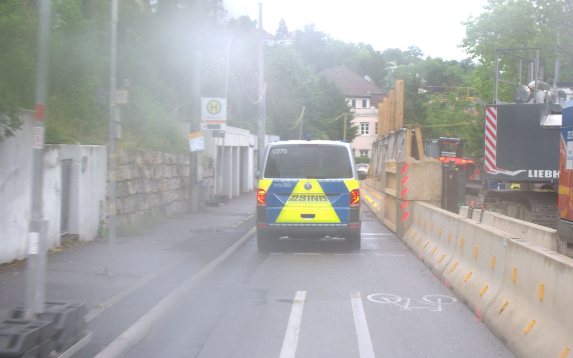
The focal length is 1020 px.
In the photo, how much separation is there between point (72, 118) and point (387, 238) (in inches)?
266

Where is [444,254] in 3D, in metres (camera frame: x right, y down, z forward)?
(2.28, 1.12, 14.54)

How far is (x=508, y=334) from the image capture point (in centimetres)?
884

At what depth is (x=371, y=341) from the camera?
874 centimetres

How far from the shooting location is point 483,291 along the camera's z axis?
10704mm

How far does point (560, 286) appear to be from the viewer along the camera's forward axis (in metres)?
7.67

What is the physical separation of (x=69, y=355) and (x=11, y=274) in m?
5.01

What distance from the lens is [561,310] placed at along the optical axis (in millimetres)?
7576

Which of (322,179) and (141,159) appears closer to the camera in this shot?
(322,179)

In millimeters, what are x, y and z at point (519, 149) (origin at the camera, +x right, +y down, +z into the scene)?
(4405, -484, 19185)

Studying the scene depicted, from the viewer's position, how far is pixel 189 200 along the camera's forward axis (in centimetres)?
2837

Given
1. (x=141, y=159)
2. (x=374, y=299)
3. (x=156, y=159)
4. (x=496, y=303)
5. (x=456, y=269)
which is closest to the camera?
(x=496, y=303)

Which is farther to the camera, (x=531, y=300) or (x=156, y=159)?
(x=156, y=159)

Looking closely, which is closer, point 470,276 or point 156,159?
point 470,276

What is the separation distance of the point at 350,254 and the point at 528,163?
451cm

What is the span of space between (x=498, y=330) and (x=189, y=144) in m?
22.4

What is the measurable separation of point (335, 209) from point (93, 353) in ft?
31.3

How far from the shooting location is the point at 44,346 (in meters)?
6.72

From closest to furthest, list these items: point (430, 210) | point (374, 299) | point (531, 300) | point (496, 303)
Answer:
point (531, 300), point (496, 303), point (374, 299), point (430, 210)

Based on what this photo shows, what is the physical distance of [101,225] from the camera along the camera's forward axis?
1778 cm

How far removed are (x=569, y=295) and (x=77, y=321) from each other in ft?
11.9

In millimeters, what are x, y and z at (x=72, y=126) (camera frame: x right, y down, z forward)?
(-4055, -920, 19526)

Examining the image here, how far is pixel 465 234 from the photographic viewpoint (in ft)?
43.5
